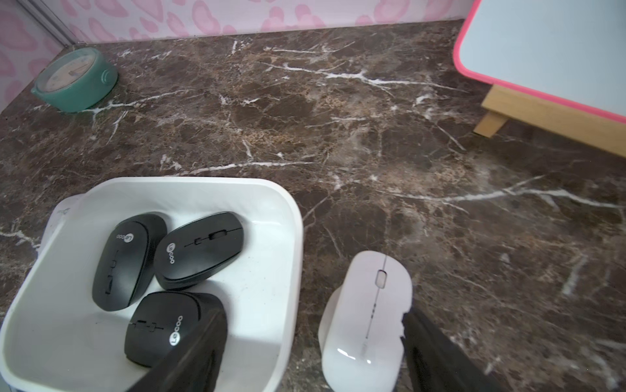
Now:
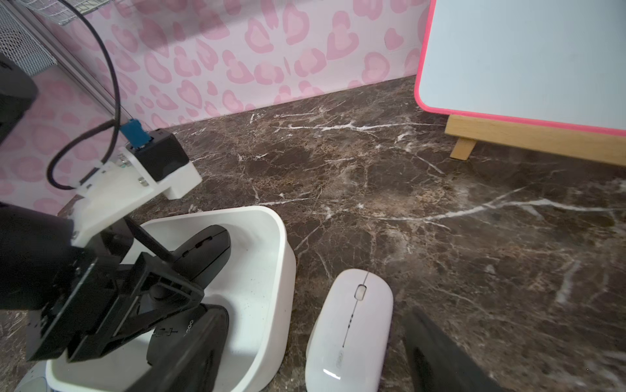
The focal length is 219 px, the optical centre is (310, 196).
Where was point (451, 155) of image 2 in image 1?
[475, 129]
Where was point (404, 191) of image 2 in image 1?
[422, 166]
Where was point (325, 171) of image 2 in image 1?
[332, 131]
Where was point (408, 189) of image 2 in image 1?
[426, 164]
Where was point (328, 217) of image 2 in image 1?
[337, 187]
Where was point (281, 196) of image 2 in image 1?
[279, 156]
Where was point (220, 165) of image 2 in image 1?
[196, 106]
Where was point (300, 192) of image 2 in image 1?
[303, 154]
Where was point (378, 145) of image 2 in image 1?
[393, 106]
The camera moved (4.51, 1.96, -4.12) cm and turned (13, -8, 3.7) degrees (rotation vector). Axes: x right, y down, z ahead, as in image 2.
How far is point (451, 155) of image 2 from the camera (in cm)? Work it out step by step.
In image 1: (475, 129)
Lens distortion: small
With the camera's turn undone = (475, 129) rotated by (-13, 8, -3.7) degrees = (515, 164)
Shift in x = 515 - 451 = 64 px
Pixels from centre = 515 - 310 = 205 px
Depth = (focal length · move right - pixels from centre · move ahead) / shift = (219 · 4.51 - 205 · (-4.12)) / 64 = (987.69 - (-844.6)) / 64 = 1832.29 / 64 = 28.6 cm
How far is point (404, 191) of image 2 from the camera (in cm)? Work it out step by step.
In image 1: (422, 166)
Lens distortion: small
With the camera's turn undone = (422, 166) rotated by (-13, 8, -3.7) degrees = (462, 207)
Shift in x = 462 - 404 = 58 px
Pixels from centre = 462 - 310 = 152 px
Depth = (focal length · move right - pixels from centre · move ahead) / shift = (219 · 4.51 - 152 · (-4.12)) / 58 = (987.69 - (-626.24)) / 58 = 1613.93 / 58 = 27.8 cm
